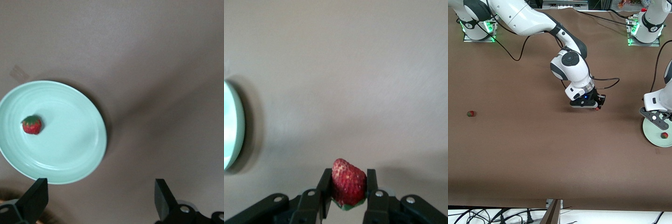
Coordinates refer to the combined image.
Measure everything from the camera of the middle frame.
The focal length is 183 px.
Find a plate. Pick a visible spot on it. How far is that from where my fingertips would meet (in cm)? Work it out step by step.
Where the fingertips would meet: pixel (351, 179), depth ≈ 16.4 cm
Plate: pixel (224, 127), depth ≈ 35.7 cm
Ahead = object depth − fingertip depth = 35.7 − 16.4 = 19.3 cm
Right of the fingertips ≈ -26.3 cm
Down from the fingertips ≈ -3.3 cm
Distance = √(ahead² + right² + down²) = √(19.3² + (-26.3)² + (-3.3)²) = 32.8 cm
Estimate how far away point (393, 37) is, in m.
0.211
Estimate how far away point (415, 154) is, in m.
0.199
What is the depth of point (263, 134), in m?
0.317
